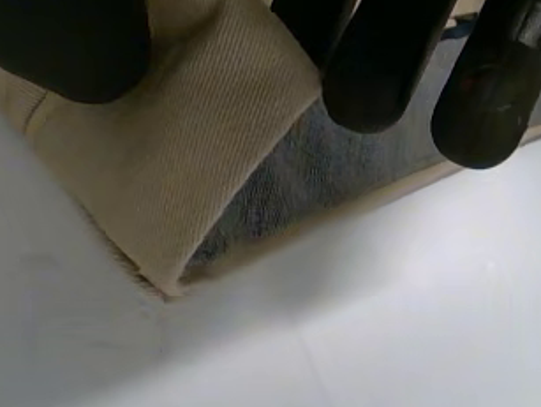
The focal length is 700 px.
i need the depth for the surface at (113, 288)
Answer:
13.0 cm
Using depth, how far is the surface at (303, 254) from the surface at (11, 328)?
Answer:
6.9 cm
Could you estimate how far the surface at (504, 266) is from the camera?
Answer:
21.0 cm
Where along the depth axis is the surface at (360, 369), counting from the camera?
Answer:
15.9 cm
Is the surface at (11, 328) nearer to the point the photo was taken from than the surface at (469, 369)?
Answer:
yes
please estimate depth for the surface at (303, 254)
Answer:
16.3 cm
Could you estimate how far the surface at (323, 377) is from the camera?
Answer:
15.2 cm
